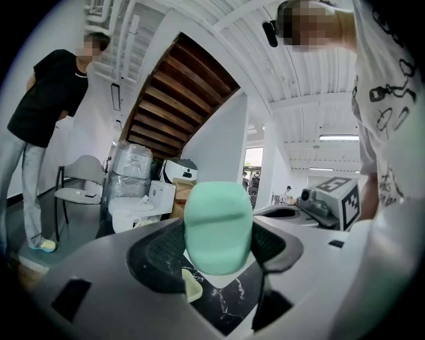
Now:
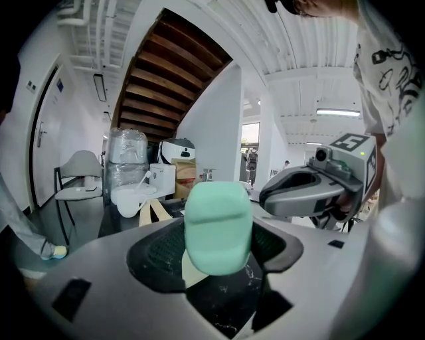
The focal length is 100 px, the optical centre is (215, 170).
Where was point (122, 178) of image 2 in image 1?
[122, 190]
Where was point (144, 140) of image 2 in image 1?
[149, 156]
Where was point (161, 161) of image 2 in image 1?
[163, 178]
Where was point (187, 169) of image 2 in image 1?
[187, 190]
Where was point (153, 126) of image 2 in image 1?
[161, 143]
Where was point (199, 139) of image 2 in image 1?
[202, 161]
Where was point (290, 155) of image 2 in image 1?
[292, 180]
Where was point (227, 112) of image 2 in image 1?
[231, 138]
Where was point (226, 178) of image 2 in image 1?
hidden
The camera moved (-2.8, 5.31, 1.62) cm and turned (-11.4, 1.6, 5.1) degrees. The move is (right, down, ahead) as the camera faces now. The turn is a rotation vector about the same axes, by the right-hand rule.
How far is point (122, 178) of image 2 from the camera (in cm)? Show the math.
Match in image 1: (122, 190)
Lens distortion: too large to triangulate
Depth by eye ≈ 94.6 cm
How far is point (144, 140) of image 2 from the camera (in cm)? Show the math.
Match in image 1: (149, 156)
Lens distortion: too large to triangulate
Depth by eye ≈ 116.5 cm
